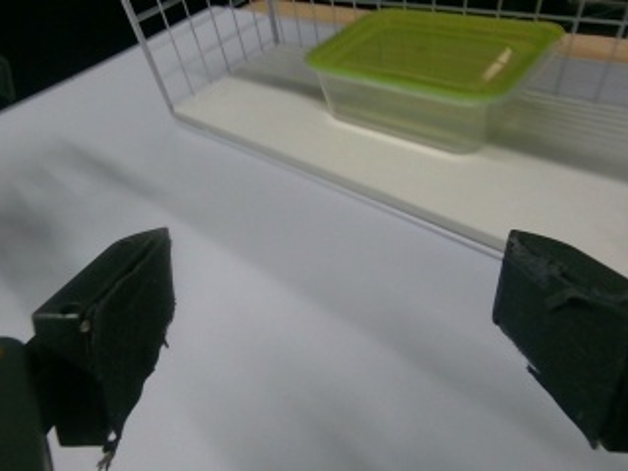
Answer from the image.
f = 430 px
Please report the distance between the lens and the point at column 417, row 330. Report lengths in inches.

8.8 inches

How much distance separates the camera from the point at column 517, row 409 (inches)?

7.5 inches

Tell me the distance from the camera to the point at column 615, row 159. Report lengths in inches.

10.6 inches

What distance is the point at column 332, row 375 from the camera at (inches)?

8.3 inches

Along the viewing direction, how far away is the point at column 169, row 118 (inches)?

16.4 inches

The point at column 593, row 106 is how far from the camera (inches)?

12.2 inches

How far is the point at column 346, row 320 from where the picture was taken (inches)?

9.1 inches

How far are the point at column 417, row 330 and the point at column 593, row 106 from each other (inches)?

8.6 inches

